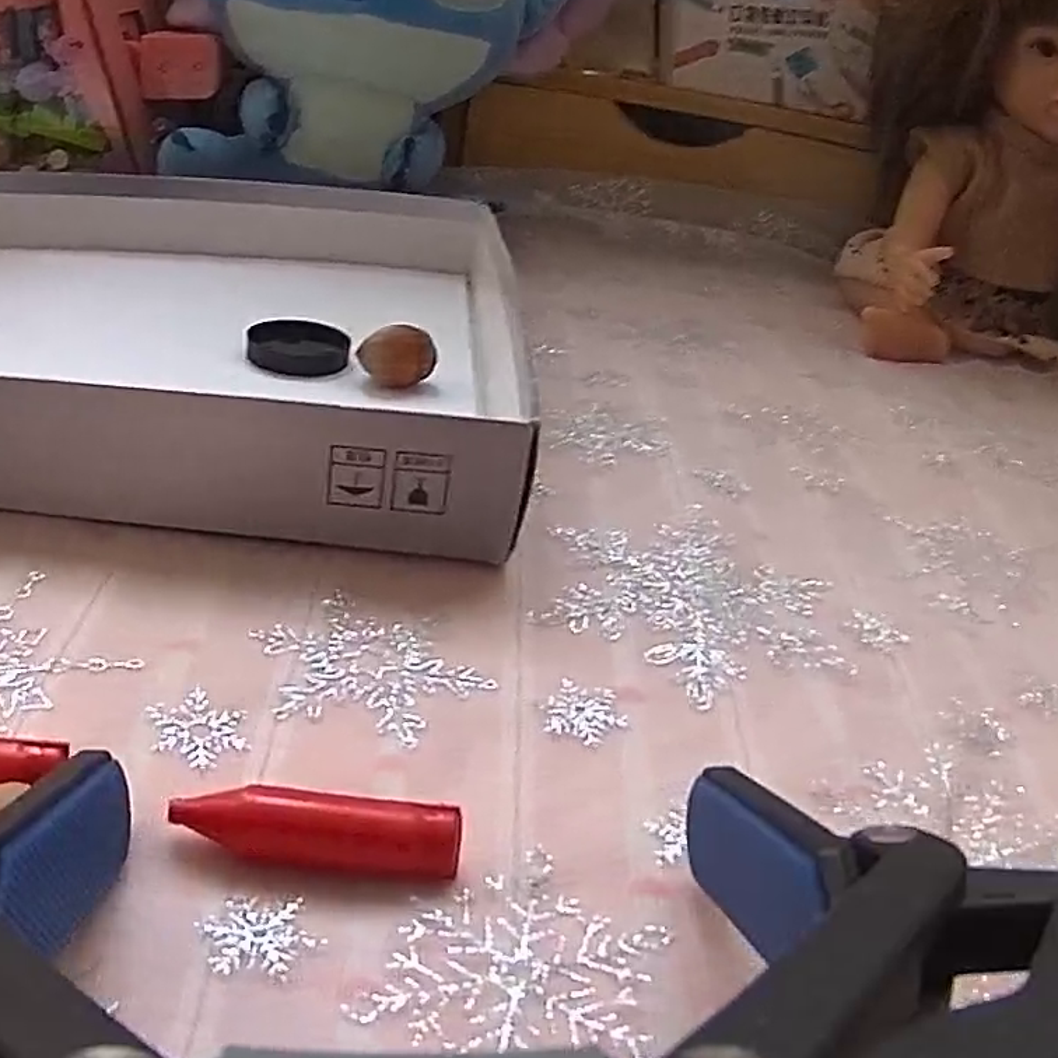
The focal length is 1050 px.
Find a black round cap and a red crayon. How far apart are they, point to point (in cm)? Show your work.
Black round cap: at (293, 349), depth: about 31.9 cm
Red crayon: at (301, 829), depth: about 15.1 cm
Gap in the image plane: about 10.2 cm
Depth gap = 31.9 - 15.1 = 16.8 cm
Distance = sqrt(gap in the image plane^2 + depth gap^2) = sqrt(10.2^2 + 16.8^2) = 19.7 cm
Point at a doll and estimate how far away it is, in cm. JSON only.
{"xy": [1032, 128], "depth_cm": 41.1}
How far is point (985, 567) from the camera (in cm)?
25.9
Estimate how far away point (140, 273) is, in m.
0.390
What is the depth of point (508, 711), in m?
0.193
